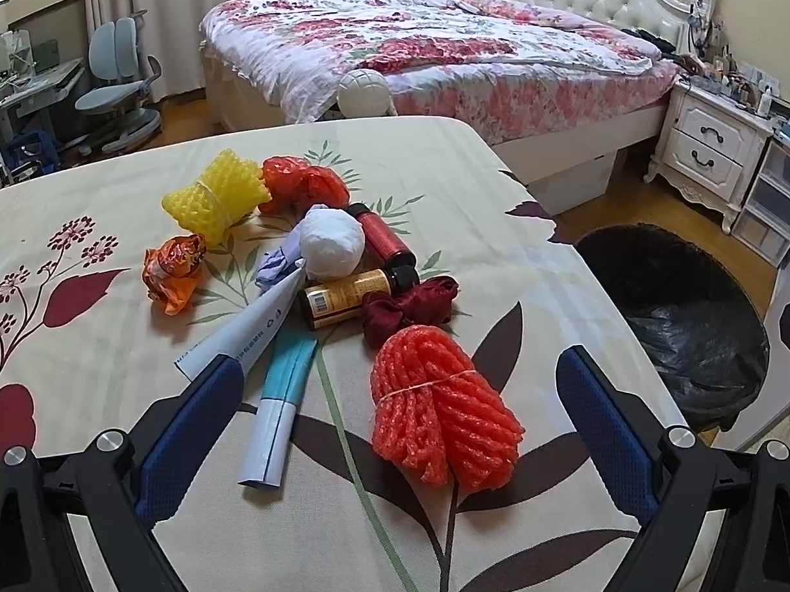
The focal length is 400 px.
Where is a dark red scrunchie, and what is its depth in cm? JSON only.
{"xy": [427, 302], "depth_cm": 22.7}
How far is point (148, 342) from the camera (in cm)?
21.5
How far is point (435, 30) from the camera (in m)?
1.065
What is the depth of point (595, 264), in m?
0.452
